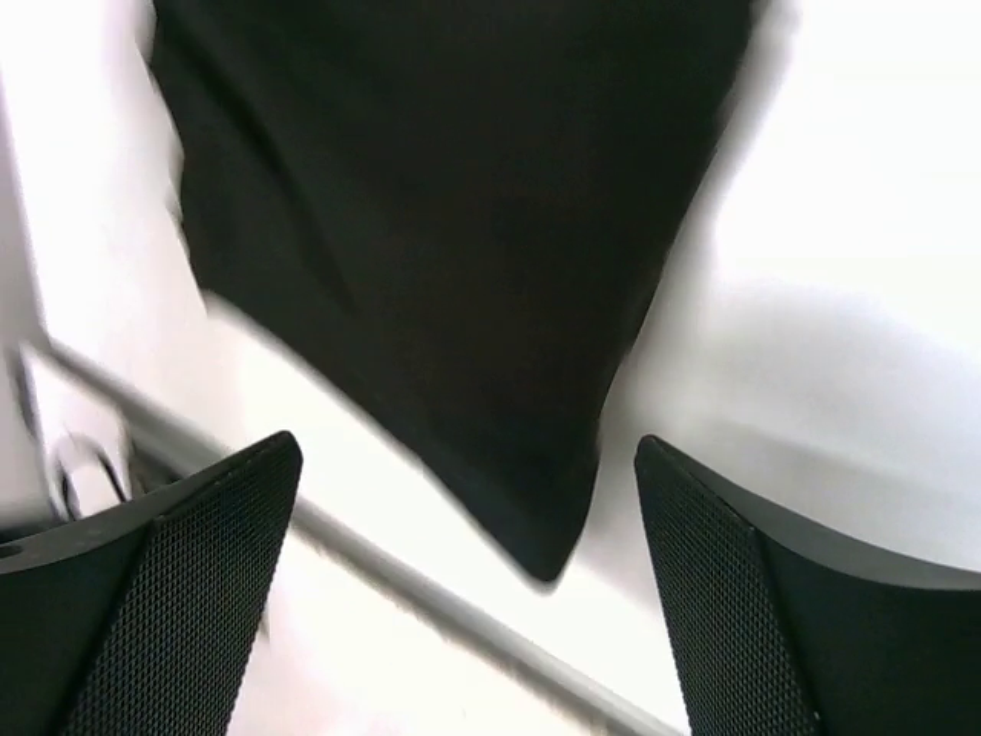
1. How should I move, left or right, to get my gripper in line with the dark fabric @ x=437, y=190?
left
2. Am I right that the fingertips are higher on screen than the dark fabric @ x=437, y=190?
no
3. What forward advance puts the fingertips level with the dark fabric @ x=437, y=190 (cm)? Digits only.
15.4
